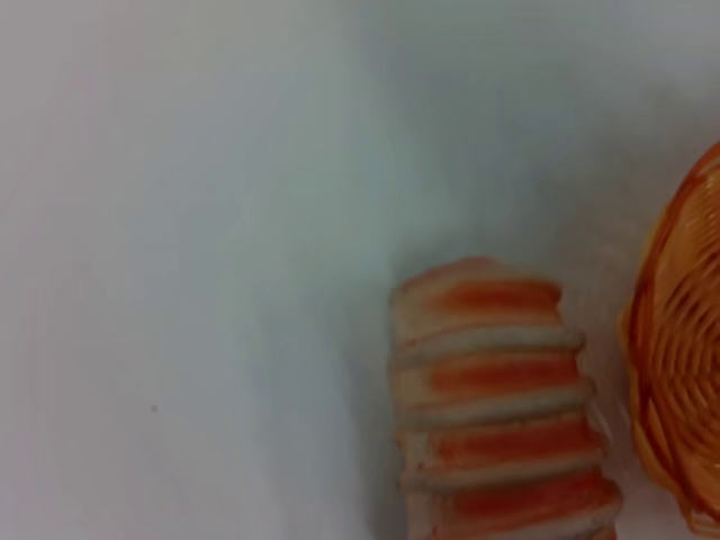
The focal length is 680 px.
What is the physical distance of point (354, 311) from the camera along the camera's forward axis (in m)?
0.22

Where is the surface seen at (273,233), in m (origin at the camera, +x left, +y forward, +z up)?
(0.026, 0.222, 0.013)

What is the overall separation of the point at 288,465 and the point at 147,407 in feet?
0.14

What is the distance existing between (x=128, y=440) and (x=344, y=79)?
0.14 meters

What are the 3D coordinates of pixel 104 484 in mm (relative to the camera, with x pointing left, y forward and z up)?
(68, 188, -58)

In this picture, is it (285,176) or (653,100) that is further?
(653,100)

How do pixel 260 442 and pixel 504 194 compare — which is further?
pixel 504 194

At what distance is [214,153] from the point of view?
225 mm

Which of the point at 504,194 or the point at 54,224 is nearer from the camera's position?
the point at 54,224

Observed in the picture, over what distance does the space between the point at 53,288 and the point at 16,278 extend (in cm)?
1.0

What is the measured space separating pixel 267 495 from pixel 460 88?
157mm

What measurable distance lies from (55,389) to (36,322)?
2.0cm

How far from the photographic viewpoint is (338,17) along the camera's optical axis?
250 millimetres

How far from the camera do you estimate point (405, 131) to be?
0.24 metres

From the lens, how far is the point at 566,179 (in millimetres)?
251

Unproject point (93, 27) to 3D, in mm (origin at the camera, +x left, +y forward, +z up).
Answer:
(85, 227, 81)

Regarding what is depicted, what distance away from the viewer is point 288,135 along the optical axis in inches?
9.21

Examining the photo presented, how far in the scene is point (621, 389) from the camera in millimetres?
232

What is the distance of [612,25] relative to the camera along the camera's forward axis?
0.901 ft

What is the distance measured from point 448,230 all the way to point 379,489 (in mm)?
89

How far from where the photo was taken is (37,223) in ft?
0.67
